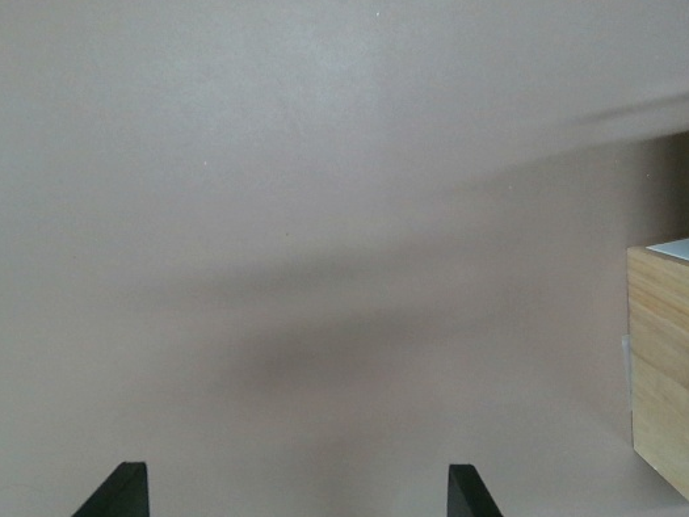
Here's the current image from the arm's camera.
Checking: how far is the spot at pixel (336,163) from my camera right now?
approximately 52.0 centimeters

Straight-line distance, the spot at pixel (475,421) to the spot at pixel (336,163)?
approximately 33.9 centimeters

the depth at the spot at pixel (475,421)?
approximately 59.3 centimeters

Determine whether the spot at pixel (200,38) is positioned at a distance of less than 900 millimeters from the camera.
yes

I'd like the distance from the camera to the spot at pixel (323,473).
approximately 59.8 centimeters

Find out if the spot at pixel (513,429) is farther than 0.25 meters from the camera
yes

